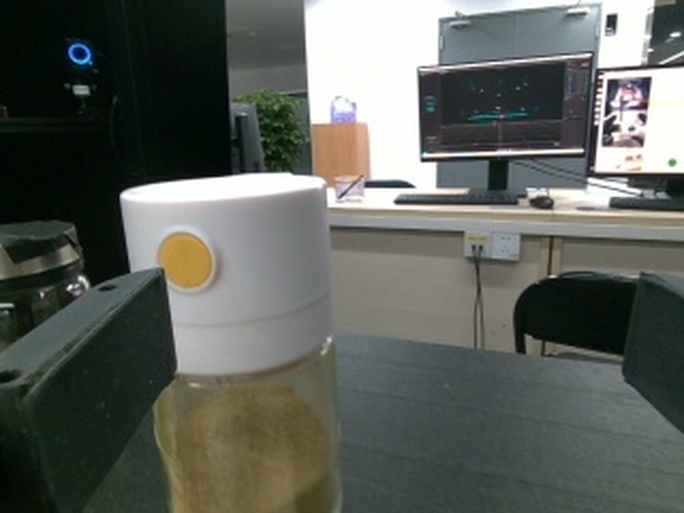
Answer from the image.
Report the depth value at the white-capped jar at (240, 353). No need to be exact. 12 cm from the camera.
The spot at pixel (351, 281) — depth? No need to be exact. 167 cm, roughly.
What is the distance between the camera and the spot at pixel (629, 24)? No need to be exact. The spot at pixel (629, 24) sits about 362 cm away.
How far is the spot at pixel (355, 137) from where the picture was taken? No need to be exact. Maybe 446 cm.
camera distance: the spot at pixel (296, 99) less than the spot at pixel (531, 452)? No
